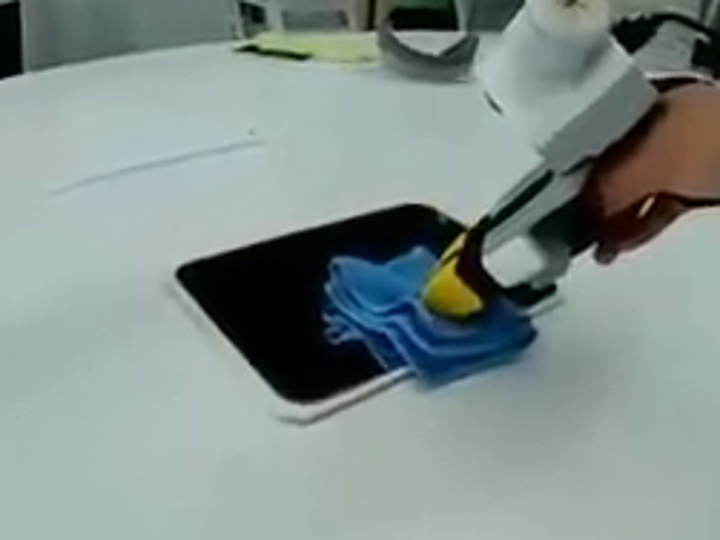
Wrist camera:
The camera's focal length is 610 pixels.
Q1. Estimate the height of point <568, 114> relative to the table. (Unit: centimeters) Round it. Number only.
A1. 16

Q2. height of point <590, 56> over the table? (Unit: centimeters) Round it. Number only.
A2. 19

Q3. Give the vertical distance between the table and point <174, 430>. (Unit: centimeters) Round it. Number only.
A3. 0

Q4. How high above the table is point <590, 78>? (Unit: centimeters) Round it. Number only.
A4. 18

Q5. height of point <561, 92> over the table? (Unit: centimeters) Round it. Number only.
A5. 17

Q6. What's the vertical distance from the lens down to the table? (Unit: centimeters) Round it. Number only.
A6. 23

